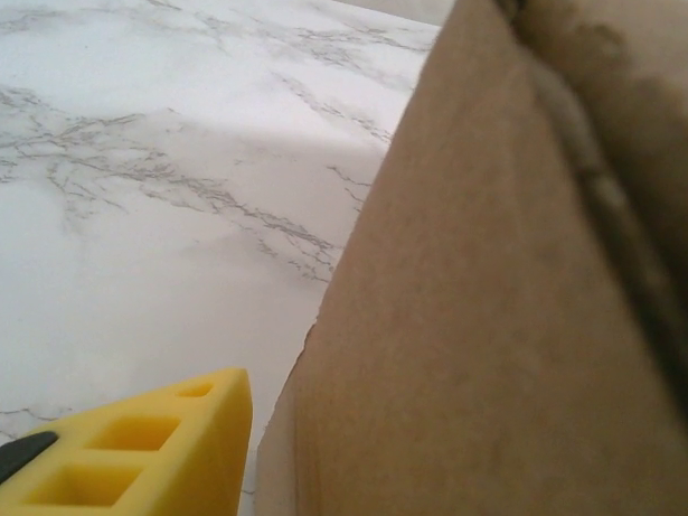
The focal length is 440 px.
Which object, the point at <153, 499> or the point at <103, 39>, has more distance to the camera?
the point at <103, 39>
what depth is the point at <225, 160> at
23.1 centimeters
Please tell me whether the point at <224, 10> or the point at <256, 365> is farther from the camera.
the point at <224, 10>
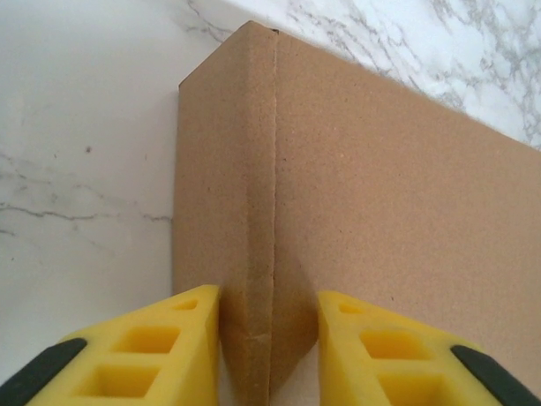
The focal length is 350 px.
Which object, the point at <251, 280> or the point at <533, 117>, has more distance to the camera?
the point at <533, 117>
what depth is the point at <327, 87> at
10.6 centimeters
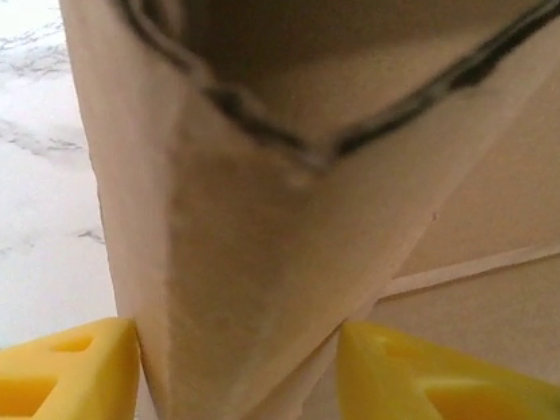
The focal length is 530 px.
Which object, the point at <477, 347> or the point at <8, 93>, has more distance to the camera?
the point at <8, 93>
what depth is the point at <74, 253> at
20.0 centimeters
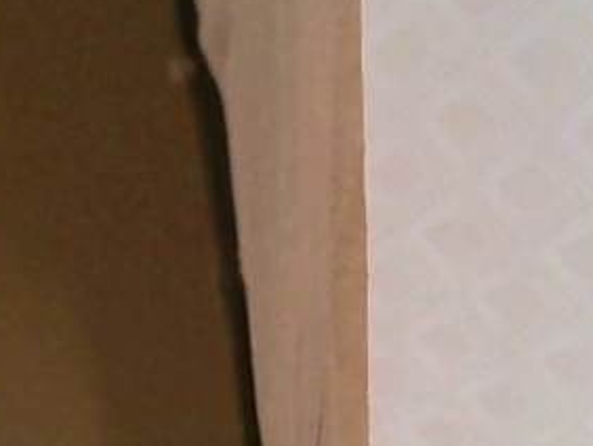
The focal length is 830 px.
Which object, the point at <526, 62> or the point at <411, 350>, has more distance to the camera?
the point at <411, 350>
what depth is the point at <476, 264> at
44.7 centimeters
